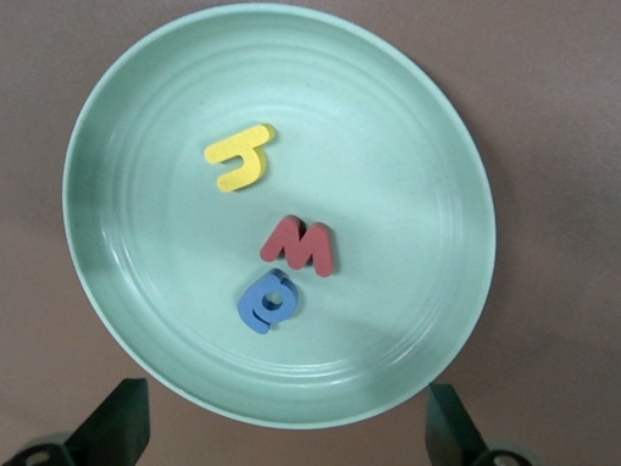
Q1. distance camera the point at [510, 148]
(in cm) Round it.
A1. It's 20 centimeters away.

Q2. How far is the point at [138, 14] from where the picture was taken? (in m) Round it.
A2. 0.22 meters, roughly.

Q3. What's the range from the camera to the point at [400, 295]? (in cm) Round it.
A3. 23 centimeters, roughly.

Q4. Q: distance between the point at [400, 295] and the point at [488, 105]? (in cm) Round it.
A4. Estimated: 10 centimeters.

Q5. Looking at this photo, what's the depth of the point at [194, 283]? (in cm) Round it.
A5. The camera is 25 centimeters from the point at [194, 283].

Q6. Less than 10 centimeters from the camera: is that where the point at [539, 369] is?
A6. no

